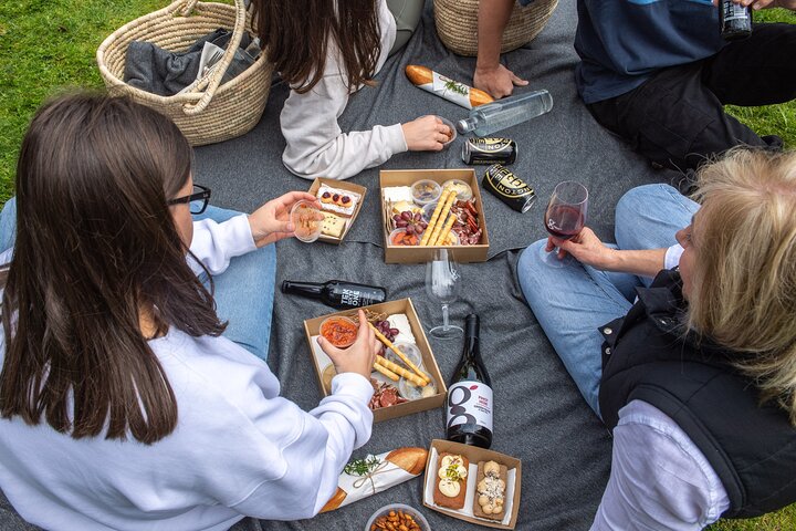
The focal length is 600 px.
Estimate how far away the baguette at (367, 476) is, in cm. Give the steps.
Endpoints: (320, 510), (424, 469)
True size ≈ 32.5 cm
Size in pixels = √((424 − 320)² + (510 − 469)²) = 112 px
Distance = focal length × true size ÷ size in pixels = 600 × 32.5 ÷ 112 = 174.1 cm
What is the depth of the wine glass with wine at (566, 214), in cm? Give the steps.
Endpoints: (565, 180), (565, 240)
True size ≈ 19.2 cm
Size in pixels = 240 − 180 = 60 px
Distance = focal length × true size ÷ size in pixels = 600 × 19.2 ÷ 60 = 192.0 cm
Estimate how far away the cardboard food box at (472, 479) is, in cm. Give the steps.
Endpoints: (424, 474), (521, 496)
True size ≈ 27.9 cm
Size in pixels = √((521 − 424)² + (496 − 474)²) = 99 px
Distance = focal length × true size ÷ size in pixels = 600 × 27.9 ÷ 99 = 169.1 cm
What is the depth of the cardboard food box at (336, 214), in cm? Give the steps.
Endpoints: (337, 180), (337, 244)
True size ≈ 25.2 cm
Size in pixels = 244 − 180 = 64 px
Distance = focal length × true size ÷ size in pixels = 600 × 25.2 ÷ 64 = 236.2 cm
